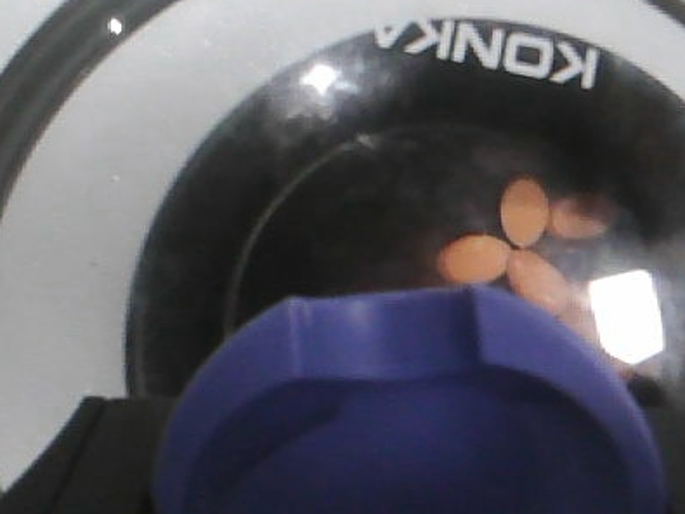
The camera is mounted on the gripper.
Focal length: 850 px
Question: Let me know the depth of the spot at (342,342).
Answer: It's about 8.5 cm away.

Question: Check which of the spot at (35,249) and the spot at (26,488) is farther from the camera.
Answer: The farther one is the spot at (35,249).

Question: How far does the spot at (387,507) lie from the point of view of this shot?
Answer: 9.3 cm.

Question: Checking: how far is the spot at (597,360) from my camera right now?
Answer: I'd say 8.7 cm.

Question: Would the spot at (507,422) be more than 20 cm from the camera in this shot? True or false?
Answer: false

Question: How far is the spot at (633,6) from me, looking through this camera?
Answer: Somewhere near 29.9 cm.

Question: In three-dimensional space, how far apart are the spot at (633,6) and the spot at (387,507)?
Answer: The distance is about 25.7 cm.

